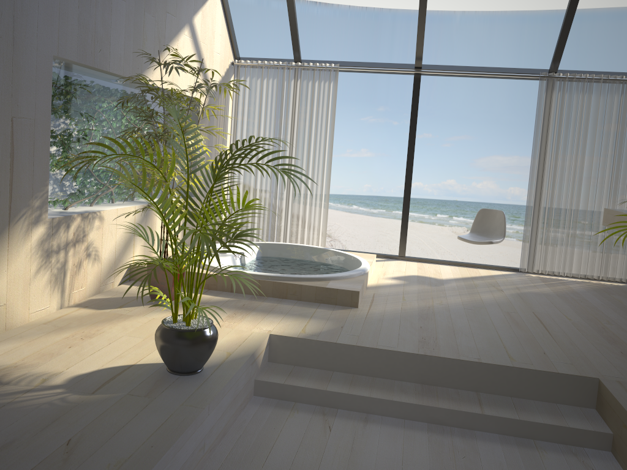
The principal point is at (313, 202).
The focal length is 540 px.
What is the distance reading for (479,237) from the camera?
5.49 metres

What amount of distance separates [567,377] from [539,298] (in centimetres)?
181

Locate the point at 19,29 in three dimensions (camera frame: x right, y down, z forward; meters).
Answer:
(-1.58, -0.93, 2.90)

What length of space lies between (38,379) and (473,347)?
2.35m

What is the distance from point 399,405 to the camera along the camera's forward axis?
285cm

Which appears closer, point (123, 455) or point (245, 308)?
point (123, 455)

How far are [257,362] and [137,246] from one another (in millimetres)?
1824

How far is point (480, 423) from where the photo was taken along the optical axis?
2772mm

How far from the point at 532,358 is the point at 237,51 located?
456 cm

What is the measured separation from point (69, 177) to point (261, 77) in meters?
3.06

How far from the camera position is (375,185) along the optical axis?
1620 cm

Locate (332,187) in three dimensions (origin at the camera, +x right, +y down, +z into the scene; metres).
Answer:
(0.56, -0.45, 16.17)

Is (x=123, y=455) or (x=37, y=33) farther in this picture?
(x=37, y=33)

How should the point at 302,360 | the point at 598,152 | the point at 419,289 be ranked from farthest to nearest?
the point at 598,152 > the point at 419,289 > the point at 302,360

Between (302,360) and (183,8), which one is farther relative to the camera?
(183,8)

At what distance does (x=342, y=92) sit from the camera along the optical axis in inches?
628

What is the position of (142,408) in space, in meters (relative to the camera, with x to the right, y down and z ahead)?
(-0.70, 0.84, 2.21)

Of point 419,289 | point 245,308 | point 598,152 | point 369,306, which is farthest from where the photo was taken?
point 598,152

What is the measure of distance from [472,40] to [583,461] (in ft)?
47.7

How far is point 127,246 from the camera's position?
4215mm

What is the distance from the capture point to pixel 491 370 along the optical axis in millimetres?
3010

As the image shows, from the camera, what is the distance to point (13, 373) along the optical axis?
8.04 feet

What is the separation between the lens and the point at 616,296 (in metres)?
4.97
